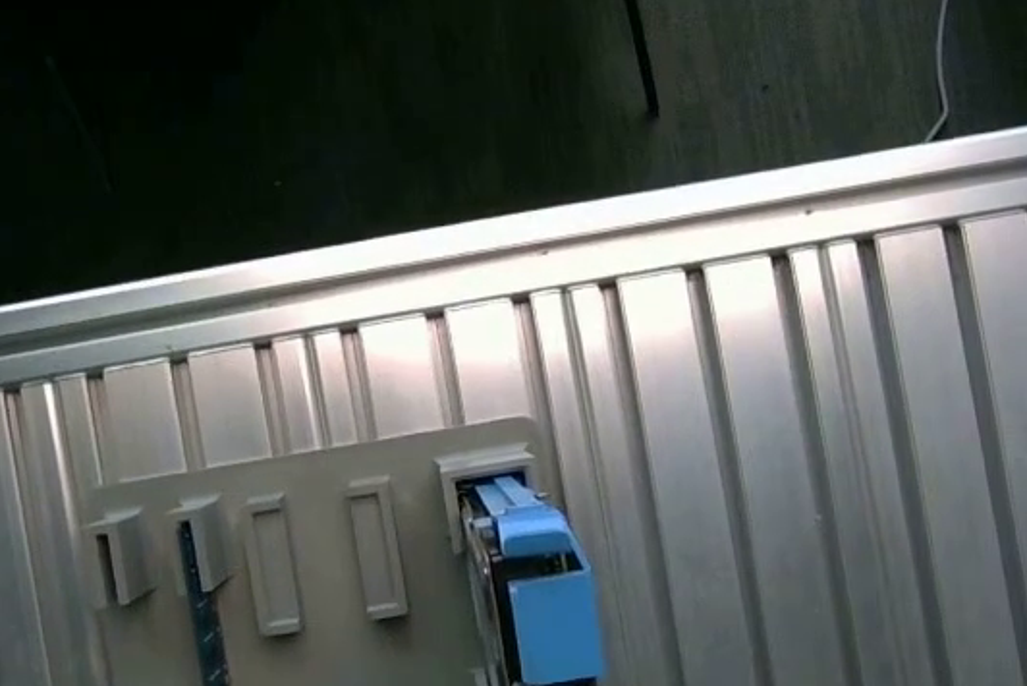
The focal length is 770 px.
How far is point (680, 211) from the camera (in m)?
0.34
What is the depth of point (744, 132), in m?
1.15
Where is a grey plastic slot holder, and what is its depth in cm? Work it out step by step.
Pixel: (371, 505)
Endpoints: (366, 480), (388, 618)
Apparent span = sqrt((388 - 366)^2 + (618 - 480)^2) = 140 px
True span: about 5.9 cm
Distance = focal length * true span / apparent span = 770 * 5.9 / 140 = 32.5 cm
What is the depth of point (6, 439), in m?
0.34
